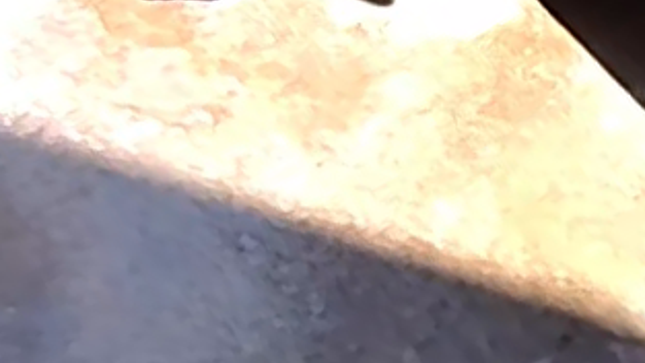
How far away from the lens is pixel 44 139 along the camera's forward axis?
51.12 inches

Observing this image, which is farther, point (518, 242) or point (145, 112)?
point (145, 112)

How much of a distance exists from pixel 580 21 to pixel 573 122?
0.18 m

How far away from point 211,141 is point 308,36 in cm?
21.0

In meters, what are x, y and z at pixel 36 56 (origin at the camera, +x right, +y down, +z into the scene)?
(-0.361, -0.157, 1.464)

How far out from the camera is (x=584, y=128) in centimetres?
125.4

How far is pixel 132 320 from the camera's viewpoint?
3.665 feet

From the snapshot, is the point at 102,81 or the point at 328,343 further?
the point at 102,81

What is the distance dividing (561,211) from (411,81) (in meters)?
0.24

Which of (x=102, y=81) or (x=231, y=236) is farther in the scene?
(x=102, y=81)

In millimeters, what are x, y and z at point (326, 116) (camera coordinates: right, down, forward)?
(4, -71, 1288)

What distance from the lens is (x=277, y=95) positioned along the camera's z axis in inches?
52.04

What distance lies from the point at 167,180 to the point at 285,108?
15.9 centimetres

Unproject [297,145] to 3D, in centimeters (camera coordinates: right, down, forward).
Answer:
(-2.7, -3.9, 126.1)

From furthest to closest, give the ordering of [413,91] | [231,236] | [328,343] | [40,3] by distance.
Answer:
[40,3] > [413,91] > [231,236] > [328,343]

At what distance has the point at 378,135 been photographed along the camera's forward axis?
4.131ft

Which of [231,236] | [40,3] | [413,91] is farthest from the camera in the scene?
[40,3]

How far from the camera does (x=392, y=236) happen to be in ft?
3.79

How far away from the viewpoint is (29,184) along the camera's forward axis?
4.088 ft

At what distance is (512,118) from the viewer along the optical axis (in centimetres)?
127.1

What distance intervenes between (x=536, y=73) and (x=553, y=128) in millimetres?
90

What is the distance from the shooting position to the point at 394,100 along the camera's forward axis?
1.29 m

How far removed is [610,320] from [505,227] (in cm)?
14.0
